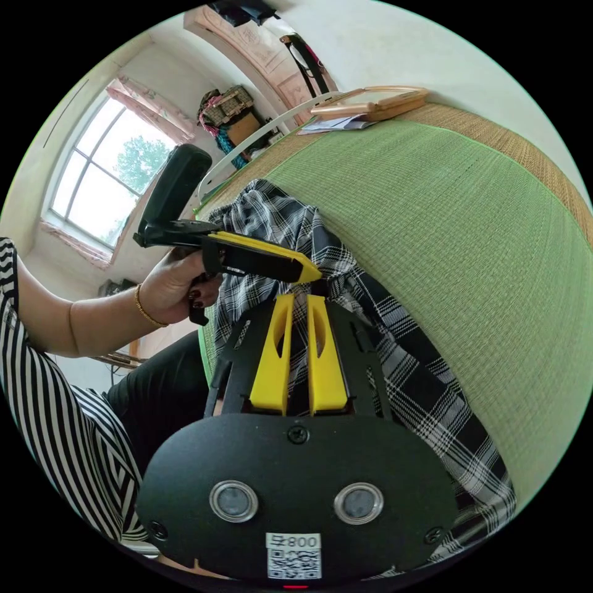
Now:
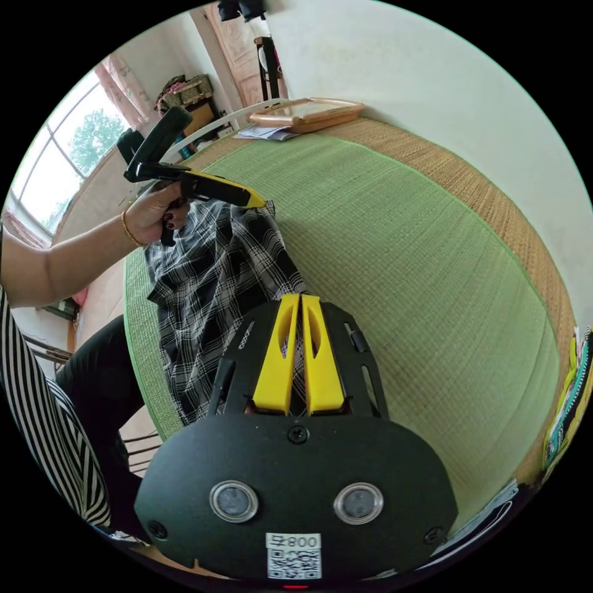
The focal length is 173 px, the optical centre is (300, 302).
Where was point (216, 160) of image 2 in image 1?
[285, 159]
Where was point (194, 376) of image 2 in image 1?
hidden
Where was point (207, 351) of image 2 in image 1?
hidden
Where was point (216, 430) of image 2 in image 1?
on the gripper
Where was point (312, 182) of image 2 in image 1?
[426, 170]
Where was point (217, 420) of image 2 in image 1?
on the gripper
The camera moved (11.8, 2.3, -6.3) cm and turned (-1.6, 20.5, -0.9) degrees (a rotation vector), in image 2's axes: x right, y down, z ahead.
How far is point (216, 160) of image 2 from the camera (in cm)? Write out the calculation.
Match in image 1: (285, 159)
Lens distortion: too large to triangulate
Depth ≈ 46.6 cm
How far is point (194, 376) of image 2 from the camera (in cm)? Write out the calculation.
Match in image 1: hidden, so can't triangulate
Depth ≈ 21.7 cm
